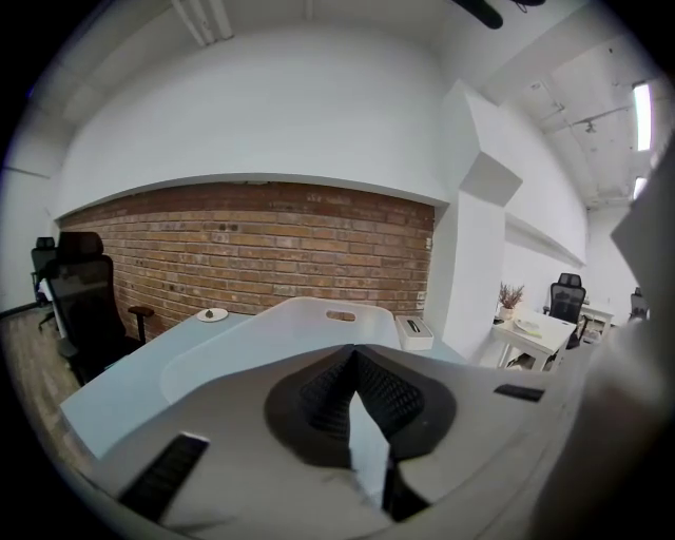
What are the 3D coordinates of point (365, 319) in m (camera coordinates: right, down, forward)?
(0.043, 0.137, 0.386)

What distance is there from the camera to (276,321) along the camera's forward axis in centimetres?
31.5

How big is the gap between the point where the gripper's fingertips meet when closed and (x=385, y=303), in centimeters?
75.3

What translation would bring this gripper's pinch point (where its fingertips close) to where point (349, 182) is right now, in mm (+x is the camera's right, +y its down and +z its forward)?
(-2, -403, 521)

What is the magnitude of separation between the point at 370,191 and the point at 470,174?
0.48m

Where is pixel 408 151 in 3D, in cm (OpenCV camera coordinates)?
(28.4, -53.8, 62.8)

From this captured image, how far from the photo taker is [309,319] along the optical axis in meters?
0.40

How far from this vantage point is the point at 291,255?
0.73 m

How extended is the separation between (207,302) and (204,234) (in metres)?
0.36

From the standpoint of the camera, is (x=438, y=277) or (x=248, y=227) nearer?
(x=248, y=227)

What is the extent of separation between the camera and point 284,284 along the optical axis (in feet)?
2.41

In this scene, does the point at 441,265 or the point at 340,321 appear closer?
the point at 340,321

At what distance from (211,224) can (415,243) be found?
42.35 inches

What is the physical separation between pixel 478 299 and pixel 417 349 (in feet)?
1.53

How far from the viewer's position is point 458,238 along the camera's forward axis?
647 mm

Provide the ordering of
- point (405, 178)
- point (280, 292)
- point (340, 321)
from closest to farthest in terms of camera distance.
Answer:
point (340, 321) → point (405, 178) → point (280, 292)

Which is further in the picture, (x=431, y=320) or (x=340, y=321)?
(x=431, y=320)

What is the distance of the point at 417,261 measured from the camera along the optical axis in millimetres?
828

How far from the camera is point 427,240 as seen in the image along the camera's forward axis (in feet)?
2.72

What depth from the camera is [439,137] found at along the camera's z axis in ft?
2.12

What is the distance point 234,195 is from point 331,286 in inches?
26.49

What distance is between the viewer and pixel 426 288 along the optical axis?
2.799 feet

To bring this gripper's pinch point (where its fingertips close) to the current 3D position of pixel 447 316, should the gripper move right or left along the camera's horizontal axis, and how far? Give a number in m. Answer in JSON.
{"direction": "right", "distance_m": 0.472}

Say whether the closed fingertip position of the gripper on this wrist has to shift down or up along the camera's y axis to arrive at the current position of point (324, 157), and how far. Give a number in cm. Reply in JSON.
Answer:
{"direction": "up", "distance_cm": 49.8}

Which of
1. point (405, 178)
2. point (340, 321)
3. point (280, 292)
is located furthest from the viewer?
point (280, 292)

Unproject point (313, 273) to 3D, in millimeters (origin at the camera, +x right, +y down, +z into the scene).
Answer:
(-166, 42, 753)

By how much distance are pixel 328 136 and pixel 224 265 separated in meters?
0.78
